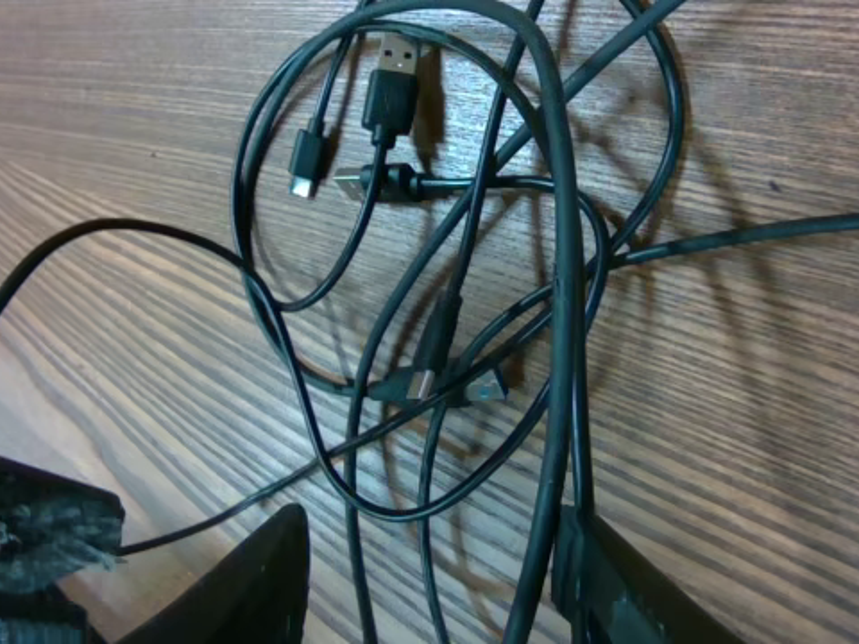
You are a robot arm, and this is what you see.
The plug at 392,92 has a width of 14 mm.
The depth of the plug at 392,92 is 170 mm.
